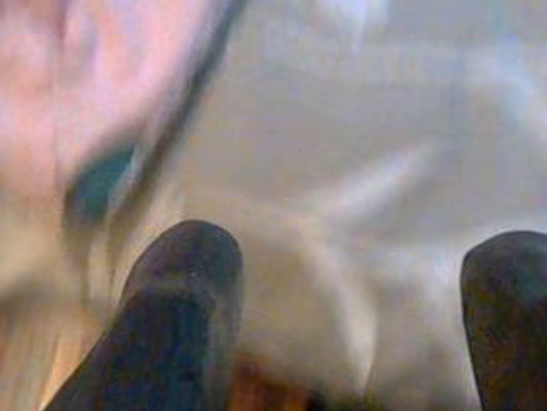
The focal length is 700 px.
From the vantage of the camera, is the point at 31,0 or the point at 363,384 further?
the point at 363,384

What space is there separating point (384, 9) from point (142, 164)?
0.341 ft

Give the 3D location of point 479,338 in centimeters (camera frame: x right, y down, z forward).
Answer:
(2.9, 1.9, 9.6)

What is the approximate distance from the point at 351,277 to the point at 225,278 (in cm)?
16.9

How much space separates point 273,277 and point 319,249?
0.83 inches

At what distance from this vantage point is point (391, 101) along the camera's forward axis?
250 mm

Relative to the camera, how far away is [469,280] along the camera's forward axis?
0.101m

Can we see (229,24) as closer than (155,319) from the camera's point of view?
No

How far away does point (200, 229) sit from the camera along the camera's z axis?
101 millimetres

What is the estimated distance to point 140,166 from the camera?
239 millimetres

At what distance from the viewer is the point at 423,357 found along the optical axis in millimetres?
268

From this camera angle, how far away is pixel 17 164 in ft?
0.802

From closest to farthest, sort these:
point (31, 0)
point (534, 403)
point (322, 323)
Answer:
1. point (534, 403)
2. point (31, 0)
3. point (322, 323)

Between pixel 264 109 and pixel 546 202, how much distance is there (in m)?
0.108

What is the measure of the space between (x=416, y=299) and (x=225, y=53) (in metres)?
0.114

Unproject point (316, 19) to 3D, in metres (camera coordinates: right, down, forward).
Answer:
(0.016, -0.067, 0.251)

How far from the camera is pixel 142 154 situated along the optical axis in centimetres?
23.7

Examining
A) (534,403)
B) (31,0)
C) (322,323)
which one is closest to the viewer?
(534,403)

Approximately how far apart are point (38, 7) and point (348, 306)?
5.95 inches

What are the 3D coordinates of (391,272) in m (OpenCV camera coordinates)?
(0.044, 0.025, 0.255)

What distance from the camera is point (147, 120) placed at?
0.235 meters

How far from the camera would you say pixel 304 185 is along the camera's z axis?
0.250 metres

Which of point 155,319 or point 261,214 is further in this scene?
point 261,214
